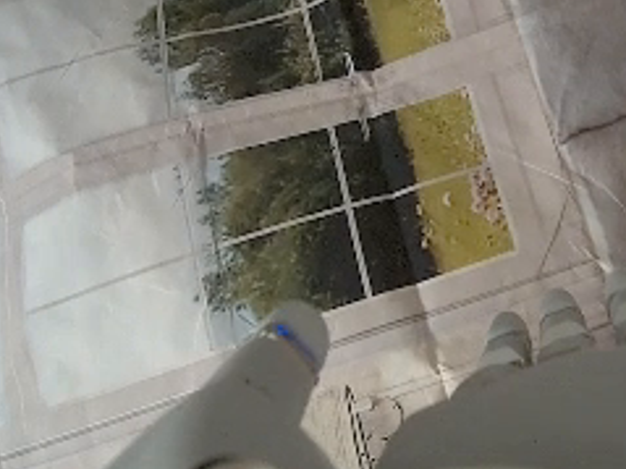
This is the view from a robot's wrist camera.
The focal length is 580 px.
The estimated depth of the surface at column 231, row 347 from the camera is 508 millimeters.
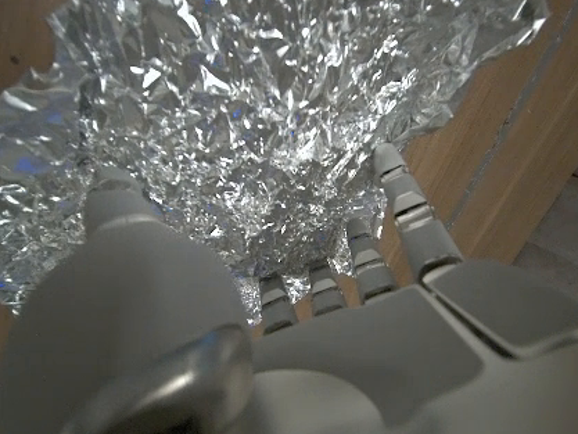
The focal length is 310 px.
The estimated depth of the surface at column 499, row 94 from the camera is 305 millimeters.
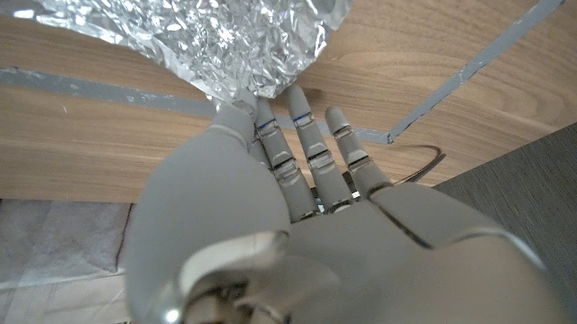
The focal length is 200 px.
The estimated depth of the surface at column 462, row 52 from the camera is 161 millimeters.
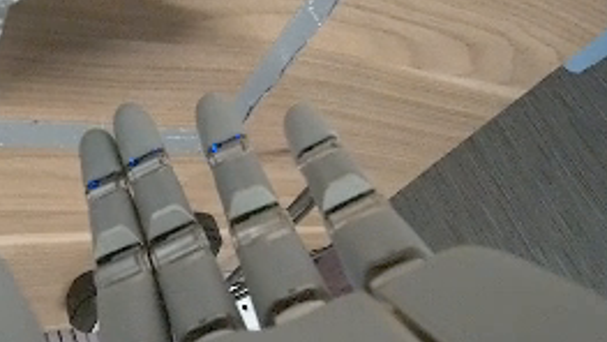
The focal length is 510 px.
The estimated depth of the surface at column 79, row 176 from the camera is 270 millimeters.
